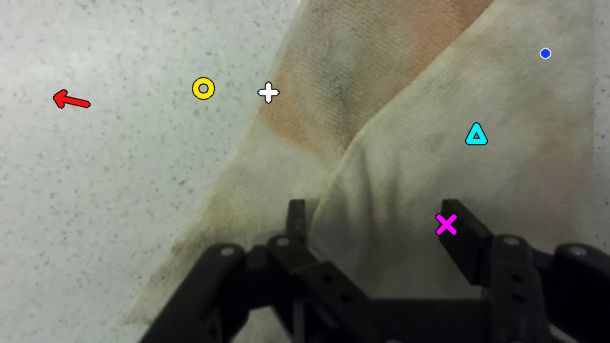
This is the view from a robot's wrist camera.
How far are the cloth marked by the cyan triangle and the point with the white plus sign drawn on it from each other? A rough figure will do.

Approx. 0.10 m.

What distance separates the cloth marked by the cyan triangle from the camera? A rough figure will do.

Approx. 0.16 m.

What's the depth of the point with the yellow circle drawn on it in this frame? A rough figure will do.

Approx. 0.17 m.

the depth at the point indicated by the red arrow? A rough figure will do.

Approx. 0.17 m.

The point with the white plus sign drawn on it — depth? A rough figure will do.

Approx. 0.17 m.

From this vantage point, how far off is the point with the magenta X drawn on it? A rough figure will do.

Approx. 0.16 m.

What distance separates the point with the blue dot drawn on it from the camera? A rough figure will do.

Approx. 0.16 m.

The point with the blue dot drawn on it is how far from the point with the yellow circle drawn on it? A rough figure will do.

Approx. 0.16 m.

